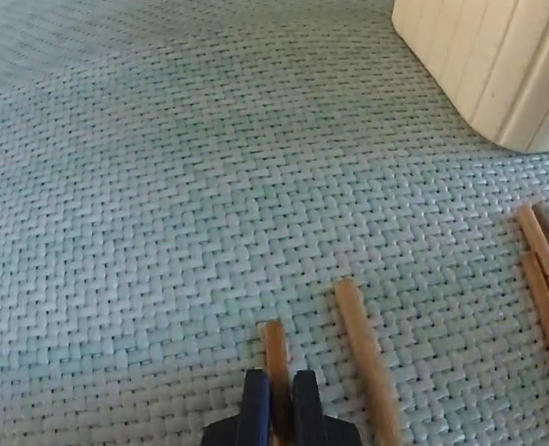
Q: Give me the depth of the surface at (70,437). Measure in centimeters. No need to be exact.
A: 11
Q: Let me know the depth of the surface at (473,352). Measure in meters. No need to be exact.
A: 0.12
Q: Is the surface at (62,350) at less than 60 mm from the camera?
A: No.
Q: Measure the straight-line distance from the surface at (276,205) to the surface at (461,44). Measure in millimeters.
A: 111
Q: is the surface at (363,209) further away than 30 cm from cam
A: No.
